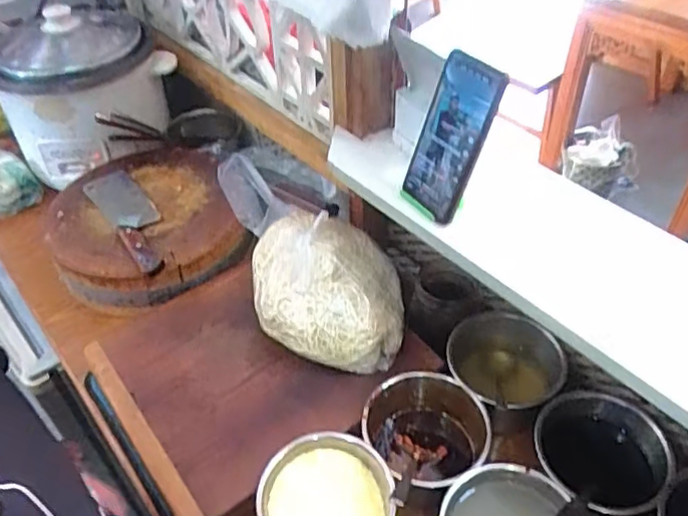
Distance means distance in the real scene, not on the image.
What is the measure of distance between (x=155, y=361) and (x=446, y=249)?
391 millimetres

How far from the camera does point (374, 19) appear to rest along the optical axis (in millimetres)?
586

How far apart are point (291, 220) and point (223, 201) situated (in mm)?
139

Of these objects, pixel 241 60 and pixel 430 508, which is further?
pixel 241 60

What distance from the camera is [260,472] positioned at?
63.6 centimetres

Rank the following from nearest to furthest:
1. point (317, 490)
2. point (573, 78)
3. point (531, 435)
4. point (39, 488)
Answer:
1. point (39, 488)
2. point (317, 490)
3. point (531, 435)
4. point (573, 78)

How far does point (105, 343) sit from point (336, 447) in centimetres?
33.7

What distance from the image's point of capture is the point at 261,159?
104.6 cm

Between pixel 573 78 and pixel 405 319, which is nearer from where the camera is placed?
pixel 405 319

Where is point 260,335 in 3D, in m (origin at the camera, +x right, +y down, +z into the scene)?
(-0.107, 0.100, 0.778)

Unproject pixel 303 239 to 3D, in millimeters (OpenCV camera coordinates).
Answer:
(-51, -23, 755)

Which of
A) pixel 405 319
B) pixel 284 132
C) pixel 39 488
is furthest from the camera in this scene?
pixel 284 132

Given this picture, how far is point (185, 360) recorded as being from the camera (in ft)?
2.478

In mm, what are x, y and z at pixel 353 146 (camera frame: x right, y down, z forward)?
(12, -136, 738)

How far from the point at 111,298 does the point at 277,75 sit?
0.394 meters

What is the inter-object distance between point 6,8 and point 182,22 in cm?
29.4

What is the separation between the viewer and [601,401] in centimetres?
65.9

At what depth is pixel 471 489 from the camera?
0.610 metres

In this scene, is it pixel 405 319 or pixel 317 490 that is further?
pixel 405 319

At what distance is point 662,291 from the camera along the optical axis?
647 mm

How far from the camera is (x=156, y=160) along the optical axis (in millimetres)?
974

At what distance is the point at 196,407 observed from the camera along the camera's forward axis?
0.705 meters

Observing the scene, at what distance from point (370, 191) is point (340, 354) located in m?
0.195
